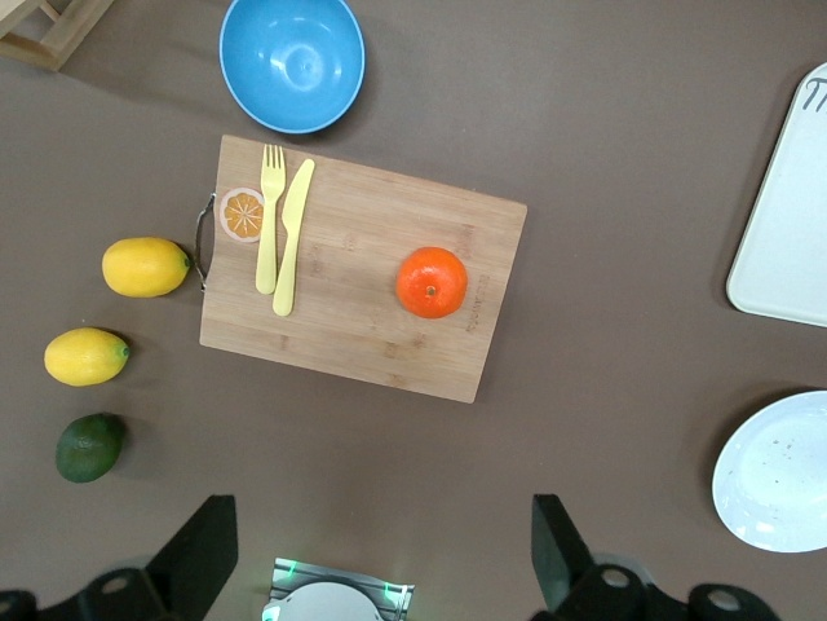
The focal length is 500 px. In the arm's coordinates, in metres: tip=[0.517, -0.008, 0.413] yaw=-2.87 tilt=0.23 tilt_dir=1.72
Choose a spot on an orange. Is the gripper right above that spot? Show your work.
Orange: pixel (432, 278)
Spot straight below the gripper: (415, 270)
Error right in the image: about 0.016 m
Error up in the image: about -0.009 m
Image right, in the arm's axes = (cos(yaw), sin(yaw)) = (cos(-2.87), sin(-2.87)) = (-0.963, -0.268)
Image up, in the arm's axes = (-sin(yaw), cos(yaw)) = (0.268, -0.963)
Move = error right * image right + error up * image up = 0.016 * (-0.963, -0.268) + (-0.009) * (0.268, -0.963) = (-0.018, 0.004) m
Goal = tip + move = (0.517, -0.008) + (-0.018, 0.004) = (0.499, -0.004) m
Length of the move = sqrt((-0.018)^2 + 0.004^2) = 0.018 m
Lined up (within 0.02 m)? 0.018 < 0.02, so yes
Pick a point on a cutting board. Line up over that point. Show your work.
Cutting board: pixel (349, 329)
Spot straight below the gripper: (415, 270)
Error right in the image: about -0.079 m
Error up in the image: about -0.079 m
Image right, in the arm's axes = (cos(yaw), sin(yaw)) = (cos(-2.87), sin(-2.87)) = (-0.963, -0.268)
Image up, in the arm's axes = (-sin(yaw), cos(yaw)) = (0.268, -0.963)
Move = error right * image right + error up * image up = -0.079 * (-0.963, -0.268) + (-0.079) * (0.268, -0.963) = (0.055, 0.097) m
Goal = tip + move = (0.517, -0.008) + (0.055, 0.097) = (0.572, 0.089) m
Length of the move = sqrt(0.055^2 + 0.097^2) = 0.112 m
Already lined up (within 0.02 m)? 0.112 >= 0.02, so no
